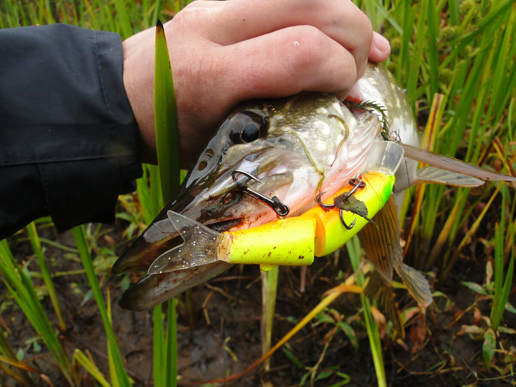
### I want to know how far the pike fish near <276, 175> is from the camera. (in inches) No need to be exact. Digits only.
10

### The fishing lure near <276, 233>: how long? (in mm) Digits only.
118

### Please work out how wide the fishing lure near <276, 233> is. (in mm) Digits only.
21

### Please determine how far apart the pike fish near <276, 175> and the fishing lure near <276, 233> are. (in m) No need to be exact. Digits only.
0.04

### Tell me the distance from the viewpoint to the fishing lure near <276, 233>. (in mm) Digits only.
232

